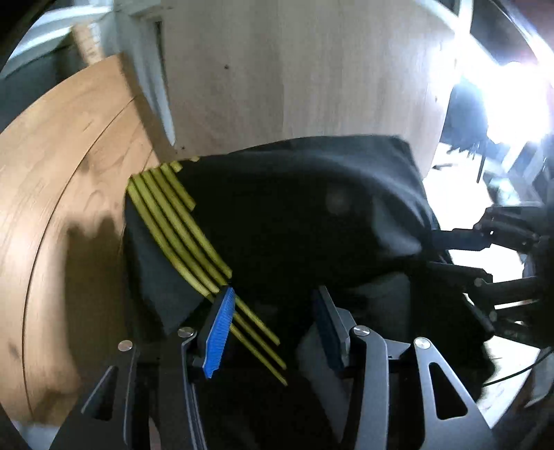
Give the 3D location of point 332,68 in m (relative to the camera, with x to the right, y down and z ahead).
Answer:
(0.082, -0.226, 0.224)

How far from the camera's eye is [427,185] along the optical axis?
394 mm

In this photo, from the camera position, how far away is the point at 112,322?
0.473ft

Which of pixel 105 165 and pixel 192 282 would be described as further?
pixel 105 165

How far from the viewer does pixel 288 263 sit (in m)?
0.12

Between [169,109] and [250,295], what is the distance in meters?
0.28

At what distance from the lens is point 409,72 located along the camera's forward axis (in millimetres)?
223

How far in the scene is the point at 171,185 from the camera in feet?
0.40

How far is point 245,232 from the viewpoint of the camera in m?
0.12

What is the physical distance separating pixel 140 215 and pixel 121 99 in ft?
0.66

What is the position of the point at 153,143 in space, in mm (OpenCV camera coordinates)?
(-178, -131, 261)

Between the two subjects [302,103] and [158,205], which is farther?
[302,103]

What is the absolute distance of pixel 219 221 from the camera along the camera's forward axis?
0.389 ft

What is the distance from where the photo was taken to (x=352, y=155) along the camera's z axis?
0.448ft

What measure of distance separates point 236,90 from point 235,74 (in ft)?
0.08

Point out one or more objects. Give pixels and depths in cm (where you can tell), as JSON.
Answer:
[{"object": "pale wood panel", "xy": [312, 80], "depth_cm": 23.7}, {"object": "orange-toned pine board", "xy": [62, 194]}, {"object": "dark garment", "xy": [294, 222], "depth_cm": 11.8}]

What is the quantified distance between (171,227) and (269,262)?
60 mm

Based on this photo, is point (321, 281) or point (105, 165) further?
point (105, 165)
